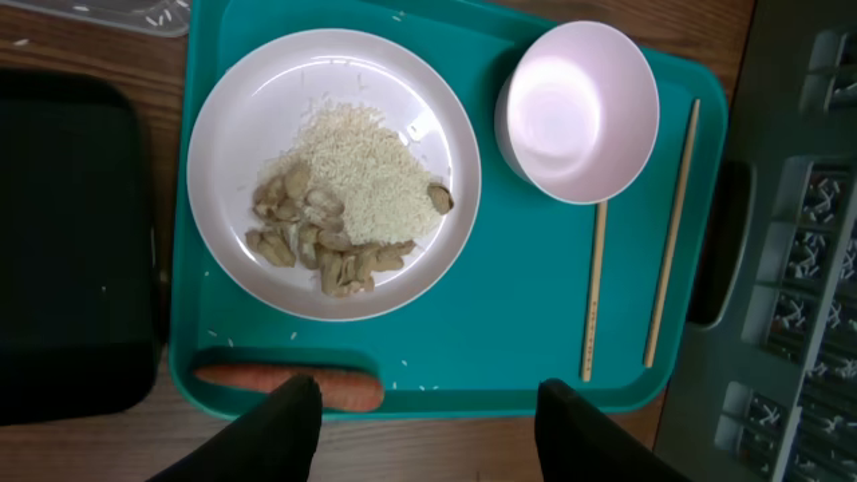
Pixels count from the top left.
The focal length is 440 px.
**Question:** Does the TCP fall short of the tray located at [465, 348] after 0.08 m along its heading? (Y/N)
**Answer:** Y

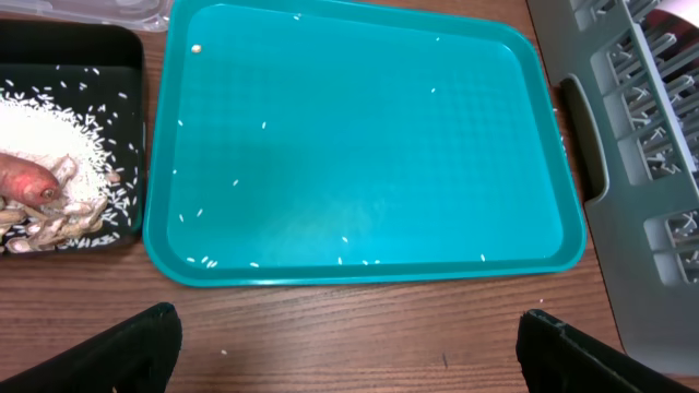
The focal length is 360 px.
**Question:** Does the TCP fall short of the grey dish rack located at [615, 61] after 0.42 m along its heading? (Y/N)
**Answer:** N

